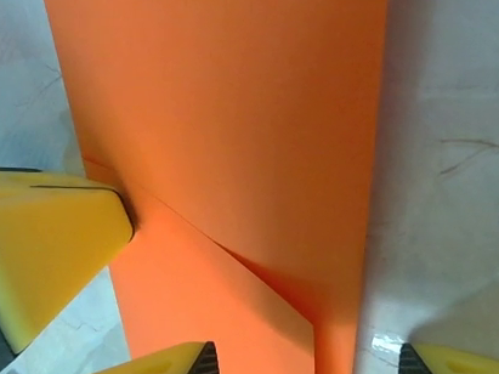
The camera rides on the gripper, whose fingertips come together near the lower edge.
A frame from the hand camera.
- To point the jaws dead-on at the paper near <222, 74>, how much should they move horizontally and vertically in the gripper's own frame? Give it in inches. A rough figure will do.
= left 1; up 2
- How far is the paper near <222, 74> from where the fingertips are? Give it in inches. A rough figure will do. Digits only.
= 2
